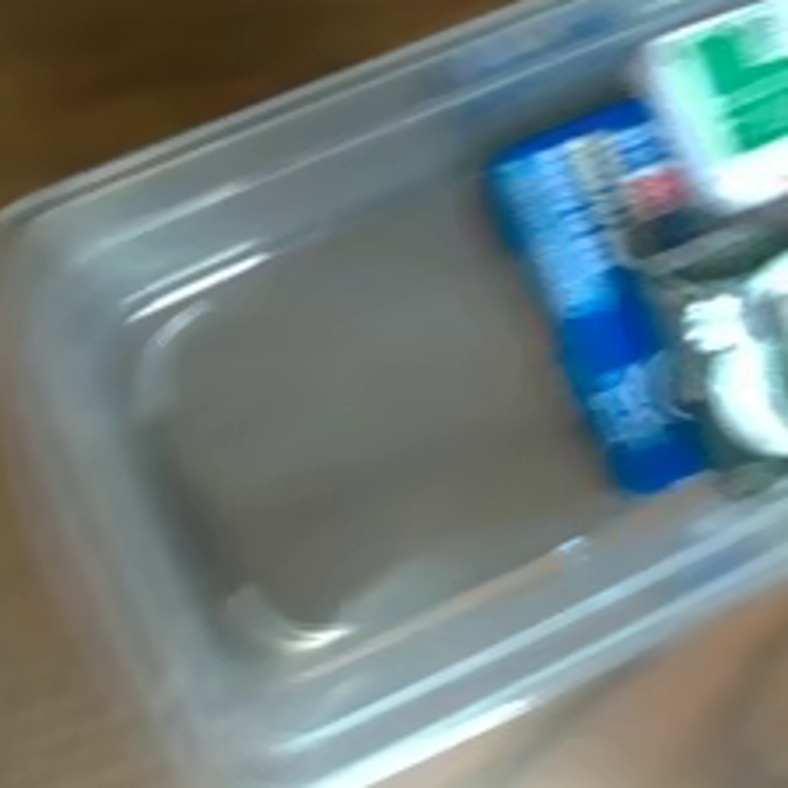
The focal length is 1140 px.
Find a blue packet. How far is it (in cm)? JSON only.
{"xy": [586, 187], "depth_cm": 30.8}
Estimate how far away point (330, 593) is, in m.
0.319
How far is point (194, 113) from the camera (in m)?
0.330
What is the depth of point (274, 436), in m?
0.322
